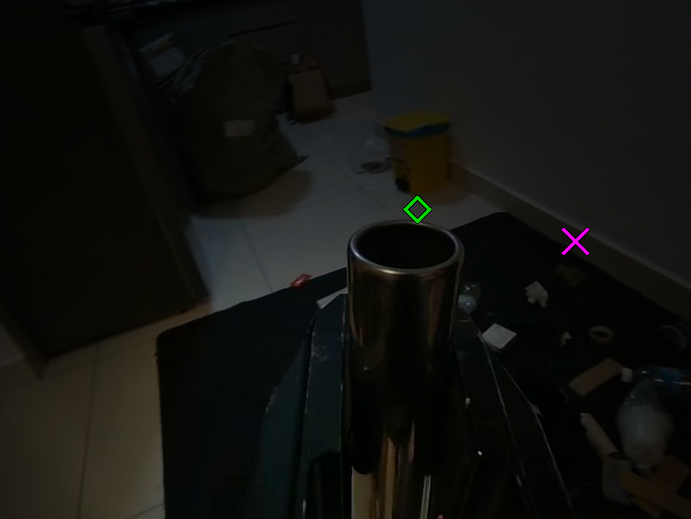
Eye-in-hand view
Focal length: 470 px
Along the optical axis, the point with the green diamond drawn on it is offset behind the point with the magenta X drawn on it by 0.334 meters.
